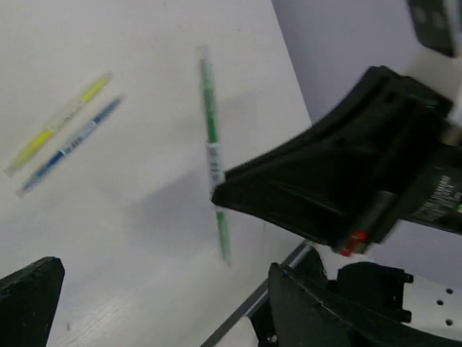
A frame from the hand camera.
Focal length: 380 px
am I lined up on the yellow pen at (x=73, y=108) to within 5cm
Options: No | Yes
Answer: No
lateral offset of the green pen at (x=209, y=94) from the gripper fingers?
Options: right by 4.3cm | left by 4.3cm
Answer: right by 4.3cm
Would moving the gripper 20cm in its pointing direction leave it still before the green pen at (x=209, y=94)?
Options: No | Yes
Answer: Yes
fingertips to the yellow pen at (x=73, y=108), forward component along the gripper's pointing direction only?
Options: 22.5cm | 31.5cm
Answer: 22.5cm
